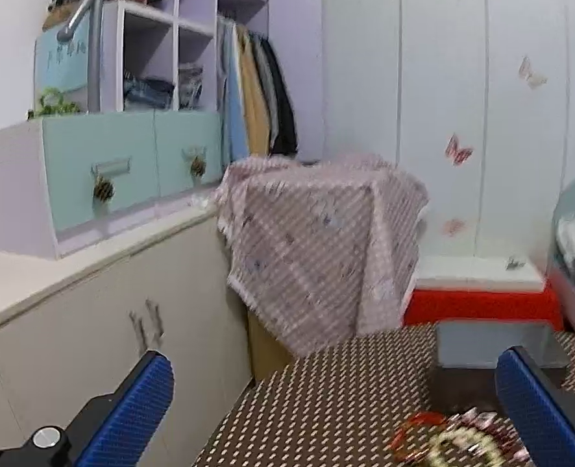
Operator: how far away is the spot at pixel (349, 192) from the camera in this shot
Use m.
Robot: 1.11 m.
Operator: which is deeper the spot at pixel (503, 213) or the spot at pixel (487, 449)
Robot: The spot at pixel (503, 213).
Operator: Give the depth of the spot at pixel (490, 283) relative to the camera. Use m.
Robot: 1.44 m.
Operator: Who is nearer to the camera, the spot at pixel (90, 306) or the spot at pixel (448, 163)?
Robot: The spot at pixel (90, 306).
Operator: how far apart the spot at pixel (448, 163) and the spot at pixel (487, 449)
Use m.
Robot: 1.56 m.
